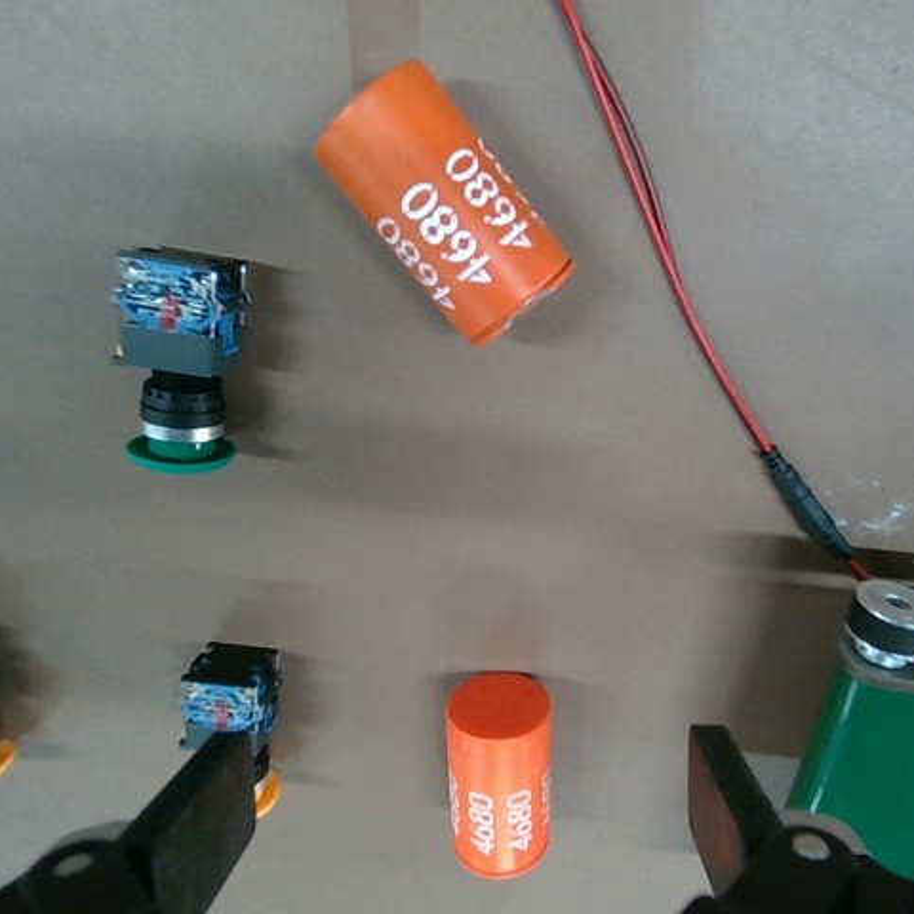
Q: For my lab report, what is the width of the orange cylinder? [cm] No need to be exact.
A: 4 centimetres
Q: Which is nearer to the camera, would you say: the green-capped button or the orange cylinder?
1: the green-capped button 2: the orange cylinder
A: 1
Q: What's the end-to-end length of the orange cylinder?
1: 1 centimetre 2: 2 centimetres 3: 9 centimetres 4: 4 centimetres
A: 3
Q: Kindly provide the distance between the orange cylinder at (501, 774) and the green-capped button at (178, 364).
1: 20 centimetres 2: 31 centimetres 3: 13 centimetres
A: 1
